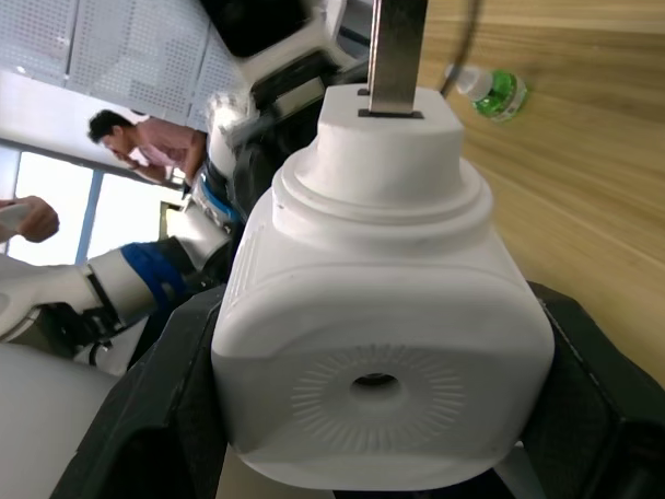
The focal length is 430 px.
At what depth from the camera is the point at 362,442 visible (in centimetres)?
8.1

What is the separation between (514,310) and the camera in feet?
0.210

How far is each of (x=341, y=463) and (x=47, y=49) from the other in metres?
1.480

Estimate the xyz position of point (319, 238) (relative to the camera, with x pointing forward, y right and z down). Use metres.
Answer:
(0.066, -0.002, -0.002)

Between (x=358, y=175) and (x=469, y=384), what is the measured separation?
40mm

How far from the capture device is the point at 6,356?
26.9 centimetres

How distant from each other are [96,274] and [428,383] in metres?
0.322

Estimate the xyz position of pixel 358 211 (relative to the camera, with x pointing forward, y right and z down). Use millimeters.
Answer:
(64, 4, -6)

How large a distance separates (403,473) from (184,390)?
0.049 m

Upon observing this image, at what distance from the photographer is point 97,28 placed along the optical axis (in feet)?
3.864

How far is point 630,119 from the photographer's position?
0.311 m

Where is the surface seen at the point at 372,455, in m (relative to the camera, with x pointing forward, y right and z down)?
(0.083, 0.008, 0.040)

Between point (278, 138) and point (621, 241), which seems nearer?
point (278, 138)

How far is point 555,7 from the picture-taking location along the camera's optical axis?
391mm

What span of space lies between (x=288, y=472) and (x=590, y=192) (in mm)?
334

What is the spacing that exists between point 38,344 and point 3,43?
49.48 inches

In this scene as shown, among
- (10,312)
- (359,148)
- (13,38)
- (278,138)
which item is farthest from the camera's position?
(13,38)

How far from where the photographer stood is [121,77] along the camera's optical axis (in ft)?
4.156

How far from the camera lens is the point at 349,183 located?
0.212 feet

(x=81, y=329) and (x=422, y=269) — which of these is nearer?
(x=422, y=269)

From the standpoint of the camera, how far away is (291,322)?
63 millimetres

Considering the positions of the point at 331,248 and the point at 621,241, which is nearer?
the point at 331,248

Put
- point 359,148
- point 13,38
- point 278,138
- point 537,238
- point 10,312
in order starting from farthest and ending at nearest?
1. point 13,38
2. point 537,238
3. point 10,312
4. point 278,138
5. point 359,148
